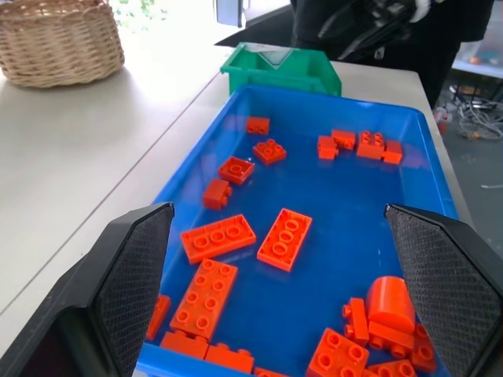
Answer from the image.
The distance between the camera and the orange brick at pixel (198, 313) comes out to 21.7 cm.
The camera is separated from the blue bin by 22.8 cm.
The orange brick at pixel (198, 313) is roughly 3.0 cm across.
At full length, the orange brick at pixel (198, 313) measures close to 5.7 cm.
